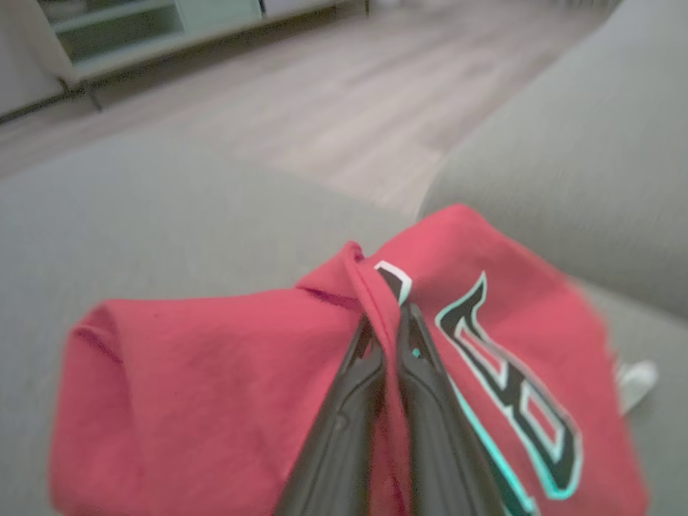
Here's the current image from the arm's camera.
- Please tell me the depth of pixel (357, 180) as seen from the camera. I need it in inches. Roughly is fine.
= 41
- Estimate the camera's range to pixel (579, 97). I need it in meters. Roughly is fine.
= 0.46
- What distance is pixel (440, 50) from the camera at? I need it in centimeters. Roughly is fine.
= 190
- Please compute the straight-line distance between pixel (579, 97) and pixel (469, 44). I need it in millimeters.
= 1776
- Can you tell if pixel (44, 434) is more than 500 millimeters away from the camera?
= No.
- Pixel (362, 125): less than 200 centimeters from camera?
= Yes.
